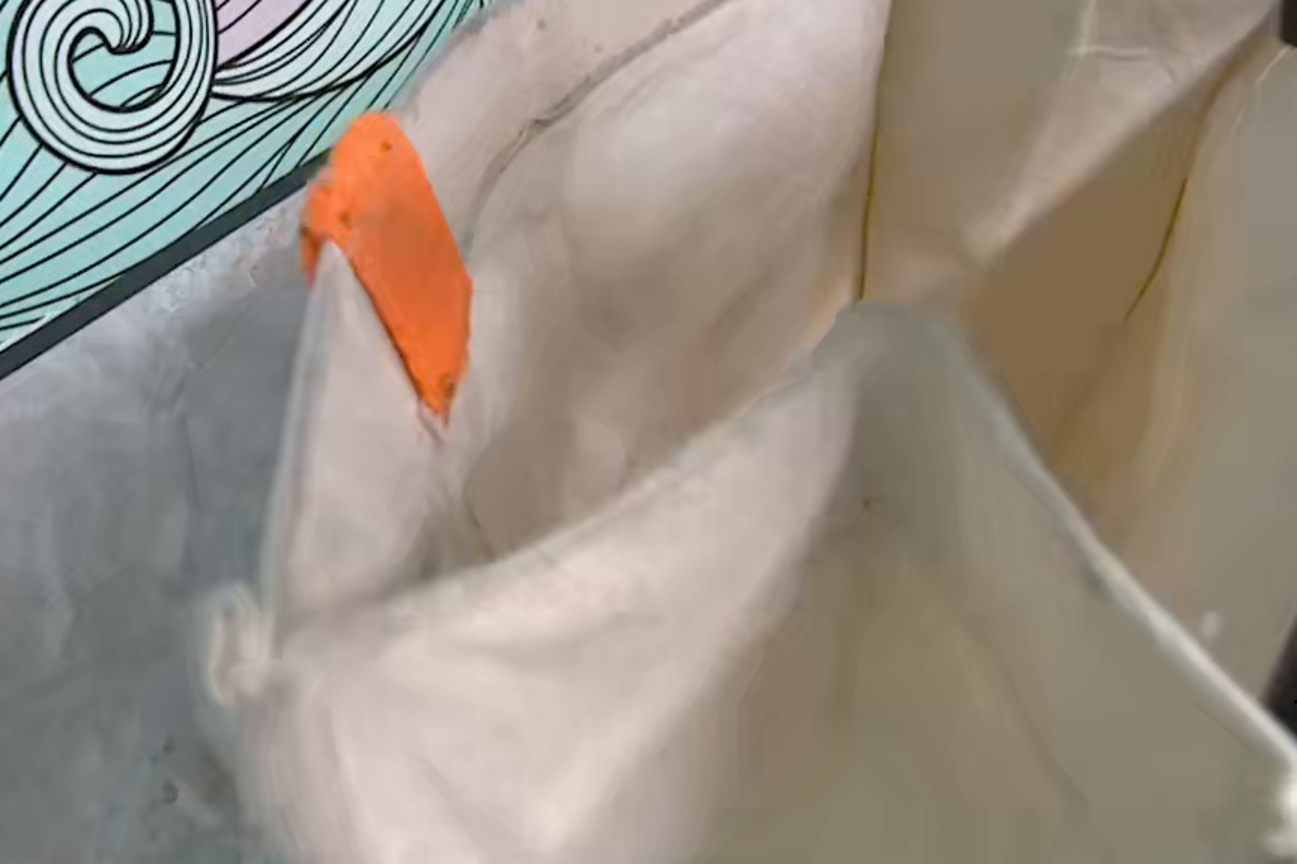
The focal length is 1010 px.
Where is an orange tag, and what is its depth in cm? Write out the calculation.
Location: (371, 205)
Edge pixels: (334, 148), (449, 411)
Apparent span = sqrt((449 - 334)**2 + (411 - 148)**2) = 287 px
Real span ~ 4.2 cm
Depth = focal length * real span / apparent span = 1010 * 4.2 / 287 = 14.8 cm
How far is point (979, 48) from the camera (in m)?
0.293
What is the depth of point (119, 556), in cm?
37.7
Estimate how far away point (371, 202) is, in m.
0.149
